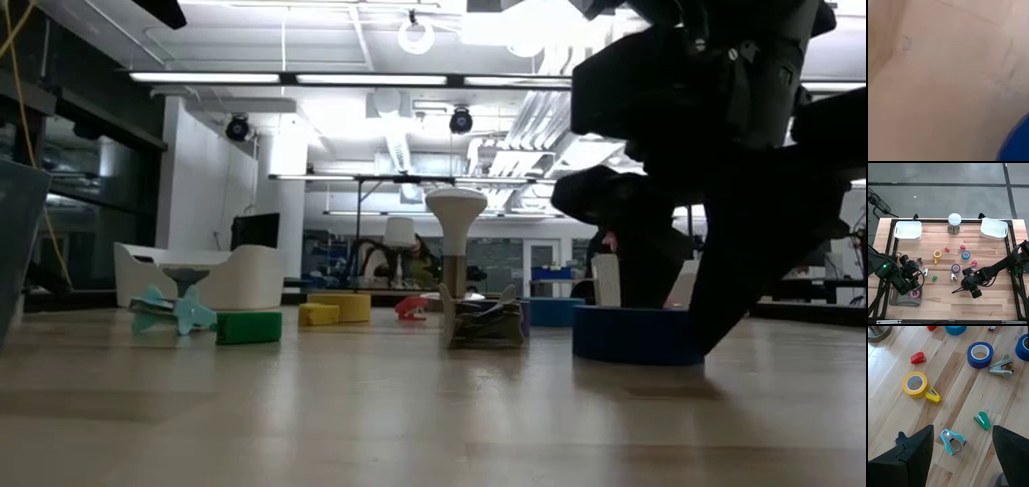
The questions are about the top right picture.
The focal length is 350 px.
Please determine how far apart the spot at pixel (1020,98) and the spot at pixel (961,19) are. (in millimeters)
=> about 31 mm
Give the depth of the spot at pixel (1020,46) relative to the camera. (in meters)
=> about 0.11 m
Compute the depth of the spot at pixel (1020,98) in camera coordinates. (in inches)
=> about 4 in
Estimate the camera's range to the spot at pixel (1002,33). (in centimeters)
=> about 11 cm
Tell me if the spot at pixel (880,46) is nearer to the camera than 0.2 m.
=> yes
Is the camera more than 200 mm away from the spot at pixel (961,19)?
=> no
